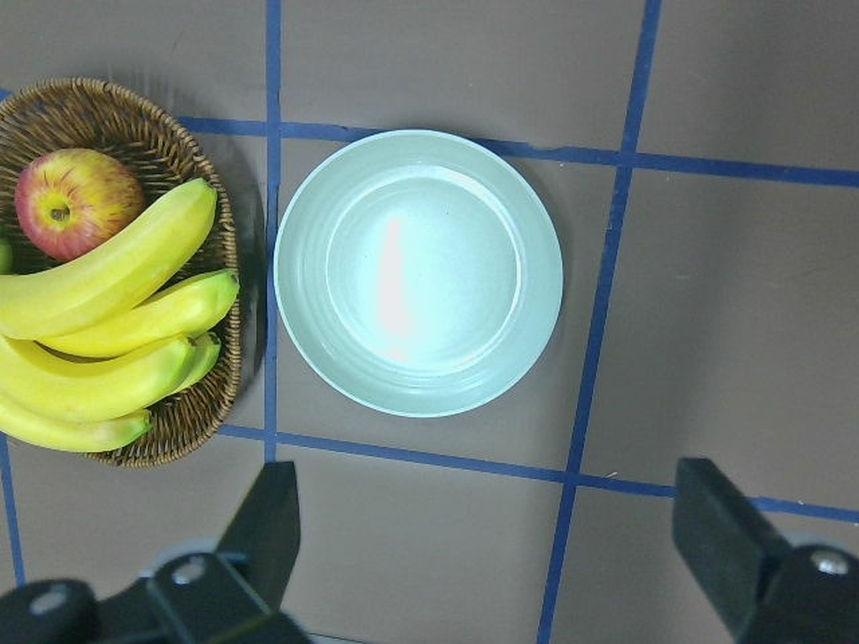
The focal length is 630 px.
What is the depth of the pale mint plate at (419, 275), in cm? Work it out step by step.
True span ≈ 19.5 cm
Edge pixels: (274, 273), (561, 273)
Span in the image = 561 − 274 = 287 px
Distance = focal length × true span / span in the image = 630 × 19.5 / 287 = 42.8 cm
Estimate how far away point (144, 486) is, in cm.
52.8
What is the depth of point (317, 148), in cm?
43.0
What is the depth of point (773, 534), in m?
0.110
